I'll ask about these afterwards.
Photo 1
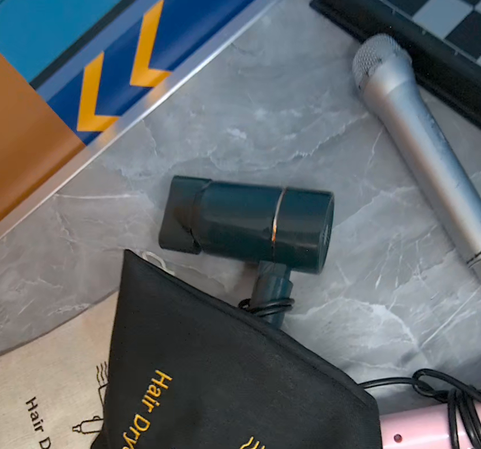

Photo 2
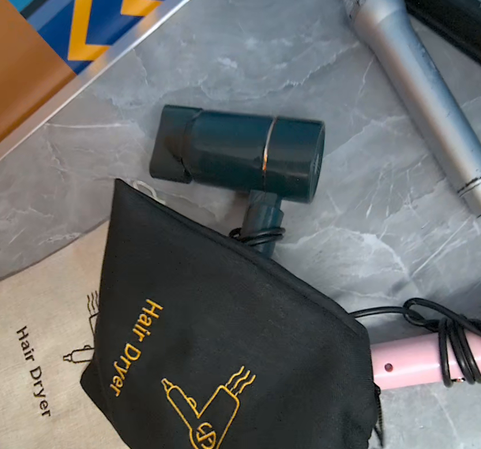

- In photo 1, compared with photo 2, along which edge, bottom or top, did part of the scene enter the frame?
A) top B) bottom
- A
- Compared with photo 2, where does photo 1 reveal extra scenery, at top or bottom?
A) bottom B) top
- B
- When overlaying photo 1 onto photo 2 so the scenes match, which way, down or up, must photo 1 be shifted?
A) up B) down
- A
